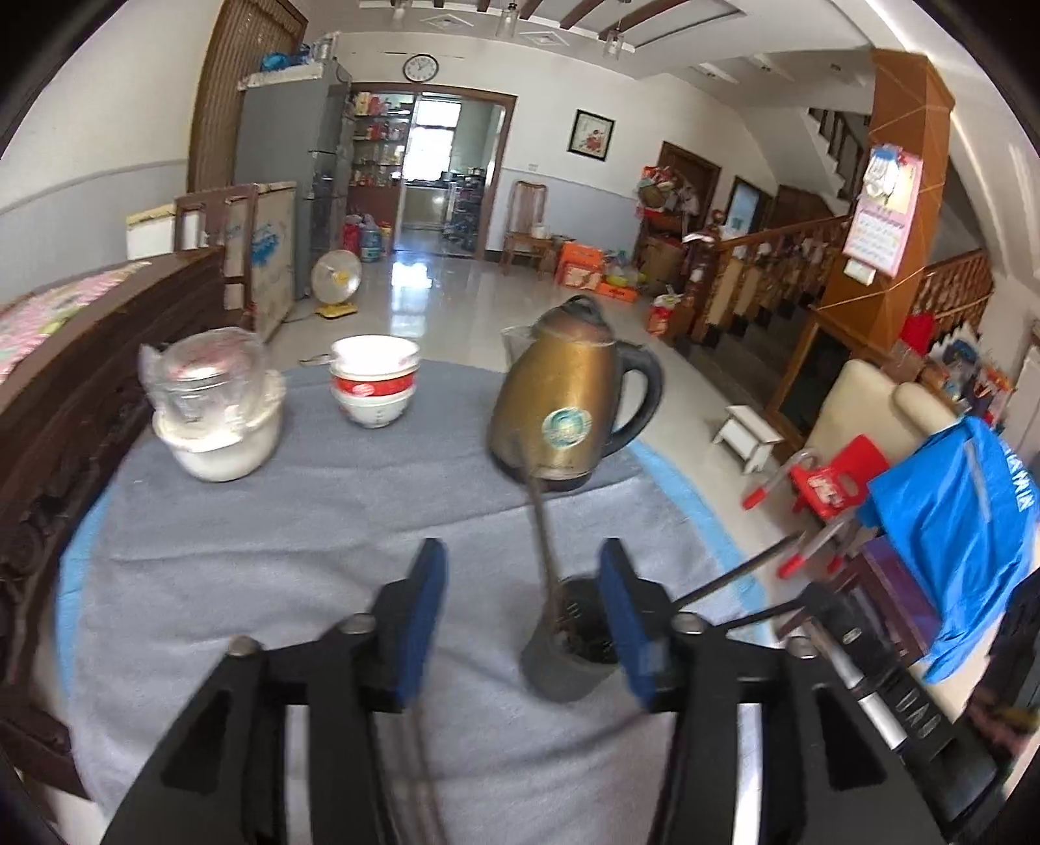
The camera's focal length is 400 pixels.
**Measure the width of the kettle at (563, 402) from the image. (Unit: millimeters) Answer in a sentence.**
The breadth of the kettle at (563, 402) is about 220 millimeters.

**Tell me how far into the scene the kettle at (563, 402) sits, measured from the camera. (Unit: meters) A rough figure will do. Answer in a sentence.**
From the viewpoint of this photo, the kettle at (563, 402) is 0.45 meters away.

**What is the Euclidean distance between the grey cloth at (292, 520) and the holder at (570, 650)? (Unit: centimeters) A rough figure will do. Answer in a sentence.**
The real-world distance between the grey cloth at (292, 520) and the holder at (570, 650) is approximately 33 centimeters.

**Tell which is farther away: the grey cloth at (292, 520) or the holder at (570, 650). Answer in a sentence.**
When the grey cloth at (292, 520) and the holder at (570, 650) are compared by camera distance, the farther is the grey cloth.

